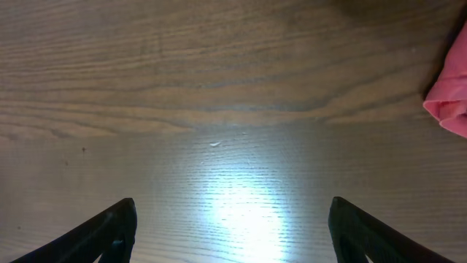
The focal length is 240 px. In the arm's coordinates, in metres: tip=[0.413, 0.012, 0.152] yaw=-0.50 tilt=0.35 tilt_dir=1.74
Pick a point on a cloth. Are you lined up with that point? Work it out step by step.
Cloth: pixel (445, 104)
Going straight down, the gripper lands at: (266, 140)
Gap right in the image ~ 0.148 m
Gap up in the image ~ 0.040 m
Image right, in the arm's axes = (cos(yaw), sin(yaw)) = (cos(-0.50), sin(-0.50)) = (0.878, -0.479)
Image up, in the arm's axes = (-sin(yaw), cos(yaw)) = (0.479, 0.878)
Move = gap right * image right + gap up * image up = 0.148 * (0.878, -0.479) + 0.040 * (0.479, 0.878) = (0.149, -0.036) m
Target = tip + move = (0.413, 0.012) + (0.149, -0.036) = (0.562, -0.024) m
Distance to move = sqrt(0.149**2 + (-0.036)**2) = 0.153 m
Lined up (within 0.02 m)? 0.153 >= 0.02, so no
